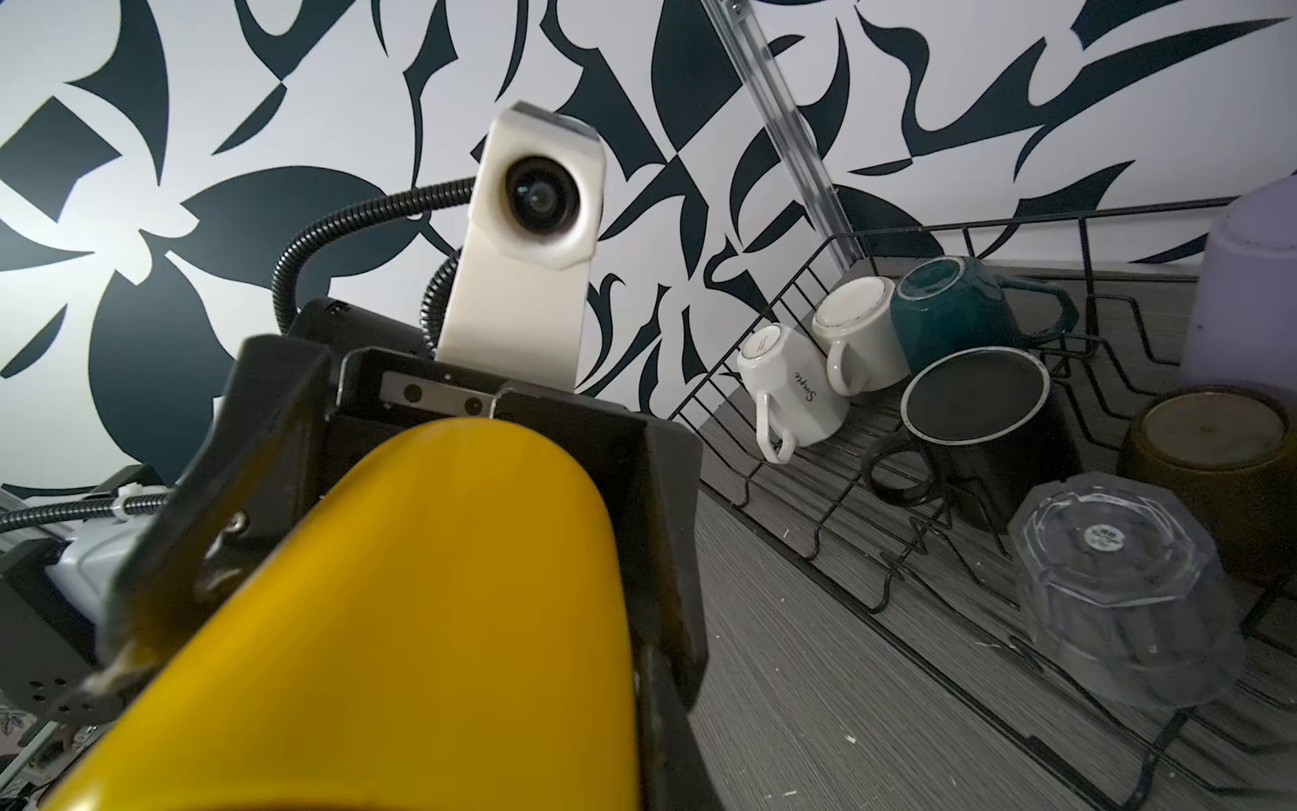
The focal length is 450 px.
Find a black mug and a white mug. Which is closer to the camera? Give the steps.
Black mug: pixel (983, 424), depth ≈ 27.1 cm
White mug: pixel (781, 361), depth ≈ 43.9 cm
Comparison: 27.1 < 43.9
Closer to the camera: black mug
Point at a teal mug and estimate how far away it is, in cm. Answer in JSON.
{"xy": [952, 313], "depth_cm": 33.9}
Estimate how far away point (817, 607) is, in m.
0.395
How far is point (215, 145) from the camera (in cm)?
47.7
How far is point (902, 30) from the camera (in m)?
0.462
